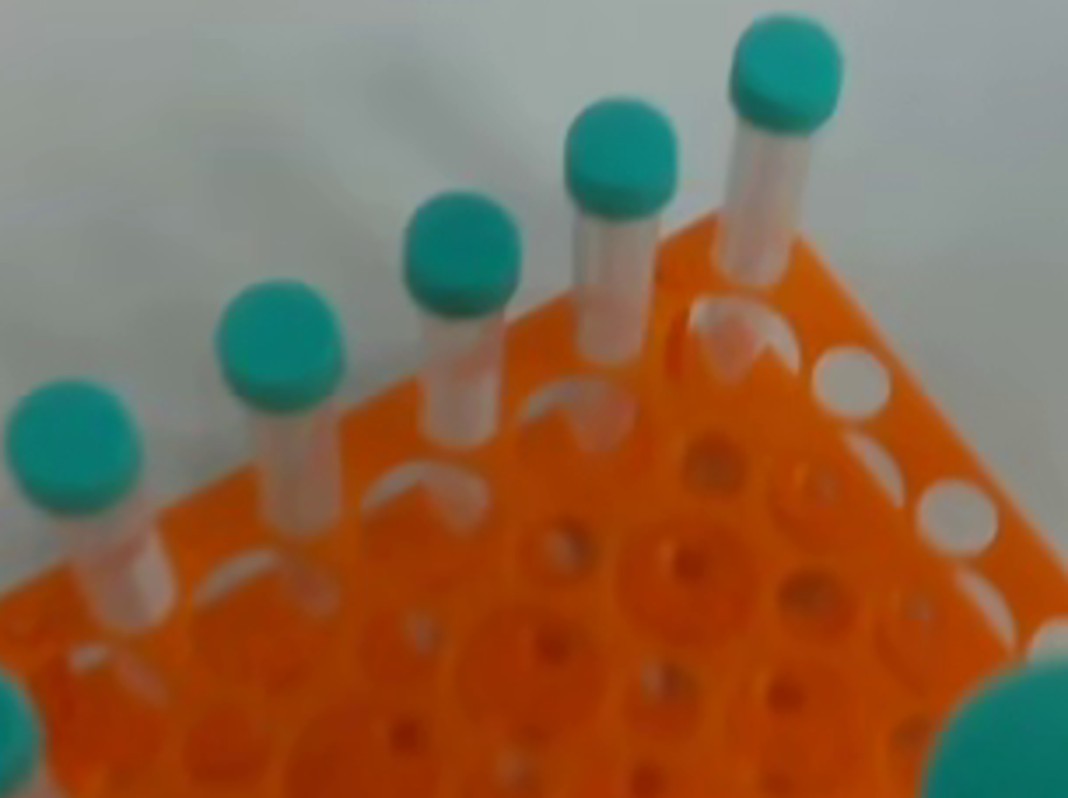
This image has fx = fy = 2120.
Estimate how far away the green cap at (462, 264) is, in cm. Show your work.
Real span ≈ 2.2 cm
Edges: (462, 194), (462, 316)
Span in pixels = 316 - 194 = 122 px
Depth = focal length · real span / span in pixels = 2120 · 2.2 / 122 = 38.2 cm
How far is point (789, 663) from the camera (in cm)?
42.5
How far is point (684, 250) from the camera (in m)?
0.455
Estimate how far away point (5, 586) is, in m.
0.446
